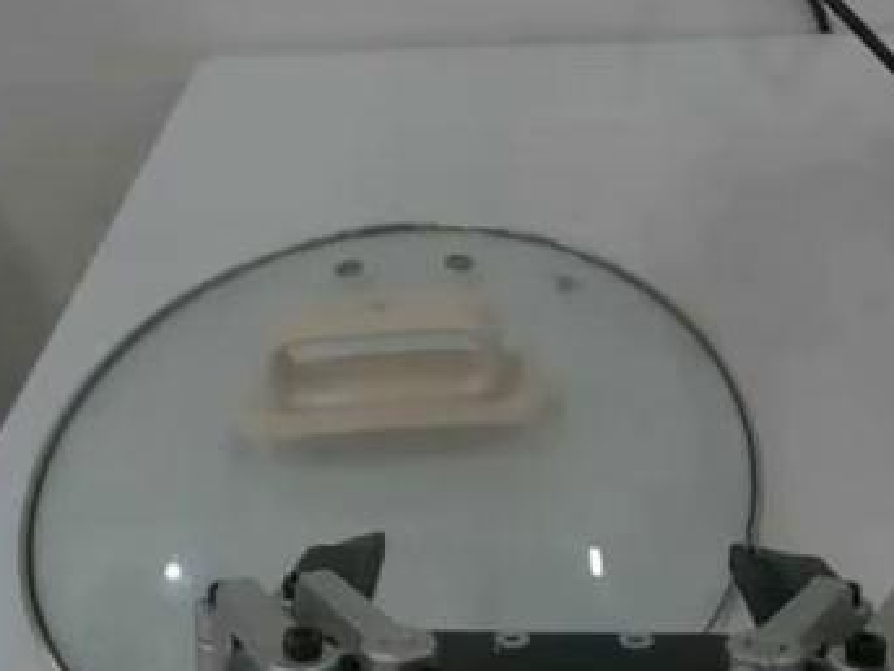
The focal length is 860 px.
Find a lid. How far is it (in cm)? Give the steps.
Pixel: (437, 386)
Opposite edges: (27, 587), (723, 366)
Size in the image = √((723 - 27)² + (587 - 366)²) = 730 px
Actual size ≈ 28.3 cm
Distance = focal length · actual size / size in the image = 860 · 28.3 / 730 = 33.3 cm
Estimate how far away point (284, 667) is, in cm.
14.1
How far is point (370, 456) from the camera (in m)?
0.34
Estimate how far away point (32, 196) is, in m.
0.67
